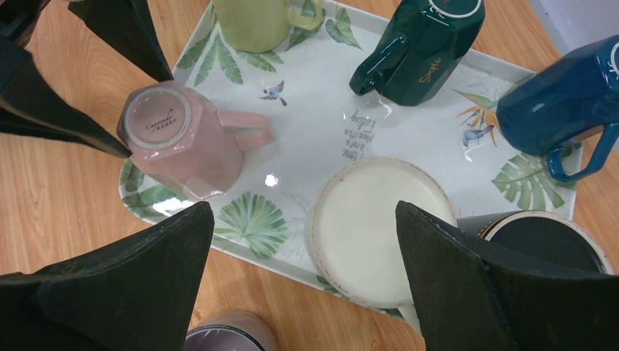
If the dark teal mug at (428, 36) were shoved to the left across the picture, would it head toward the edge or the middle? The middle.
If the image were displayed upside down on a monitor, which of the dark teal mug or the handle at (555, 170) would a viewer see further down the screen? The dark teal mug.
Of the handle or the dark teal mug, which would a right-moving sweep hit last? The handle.
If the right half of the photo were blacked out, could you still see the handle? No.
